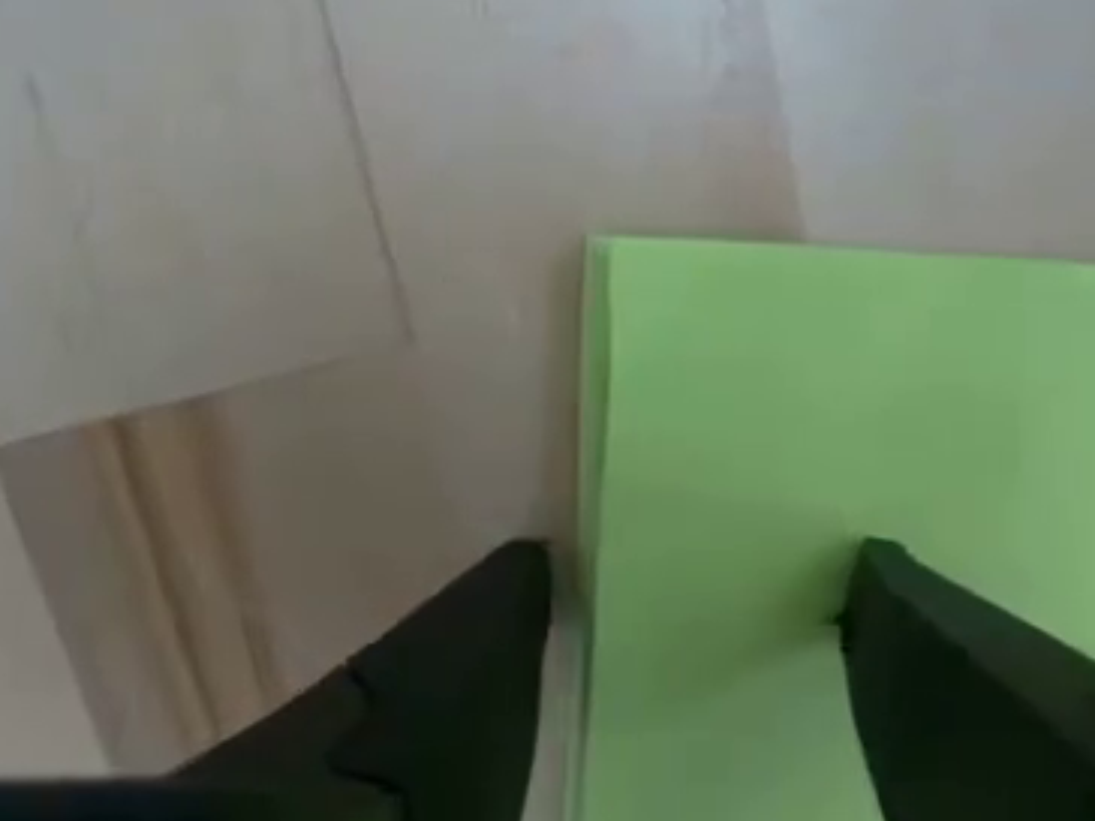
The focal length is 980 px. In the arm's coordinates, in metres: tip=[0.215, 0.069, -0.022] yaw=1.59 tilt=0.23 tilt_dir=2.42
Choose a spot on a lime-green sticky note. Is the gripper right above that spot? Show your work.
Lime-green sticky note: at (955, 404)
Spot straight below the gripper: (693, 585)
Gap right in the picture ≈ 0.026 m
Gap up in the picture ≈ 0.021 m
Picture right, in the arm's axes = (cos(yaw), sin(yaw)) = (cos(1.59), sin(1.59)) = (-0.019, 1.000)
Picture up, in the arm's axes = (-sin(yaw), cos(yaw)) = (-1.000, -0.019)
Move = gap right · picture right + gap up · picture up = 0.026 · (-0.019, 1.000) + 0.021 · (-1.000, -0.019) = (-0.021, 0.026) m
Target = tip + move = (0.215, 0.069) + (-0.021, 0.026) = (0.194, 0.095) m
Length of the move = √((-0.021)² + 0.026²) = 0.033 m
Lined up (within 0.02 m)? 0.033 ≥ 0.02, so no
